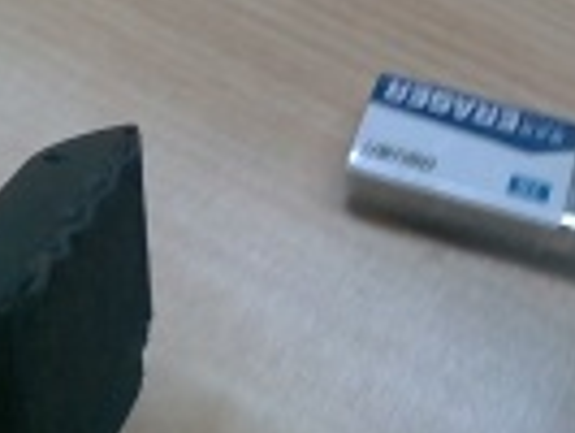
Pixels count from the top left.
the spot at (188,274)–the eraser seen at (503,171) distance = 5 cm
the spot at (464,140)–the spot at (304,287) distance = 3 cm
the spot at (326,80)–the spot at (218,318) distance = 4 cm
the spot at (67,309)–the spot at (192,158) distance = 7 cm
